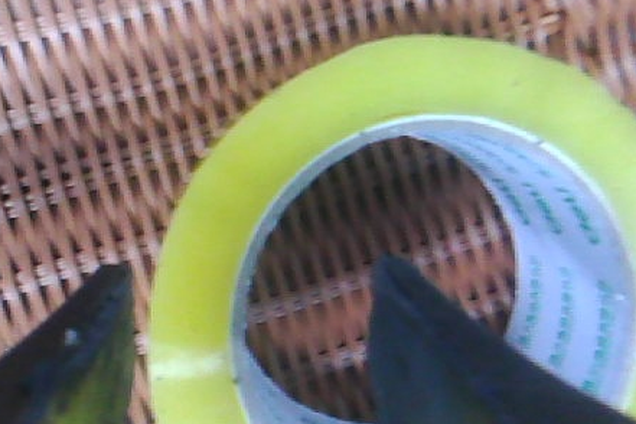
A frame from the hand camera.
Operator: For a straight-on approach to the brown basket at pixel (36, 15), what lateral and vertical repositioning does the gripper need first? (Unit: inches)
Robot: That's 2.1 inches left and 1.5 inches up.
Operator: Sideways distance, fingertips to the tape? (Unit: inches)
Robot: Probably 2.9 inches right.
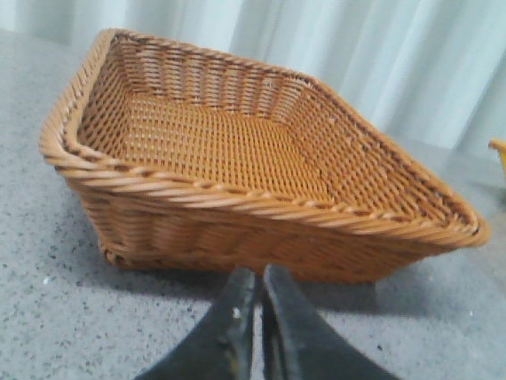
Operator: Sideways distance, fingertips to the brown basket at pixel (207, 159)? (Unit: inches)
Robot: Probably 1.5 inches left.
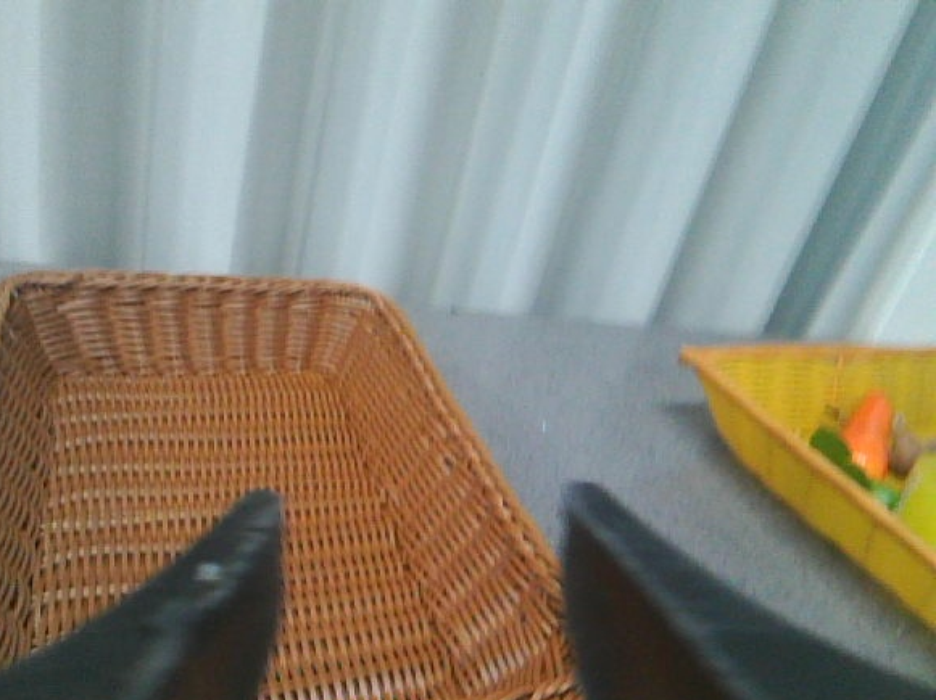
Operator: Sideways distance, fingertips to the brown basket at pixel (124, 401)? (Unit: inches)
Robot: Probably 6.5 inches left.
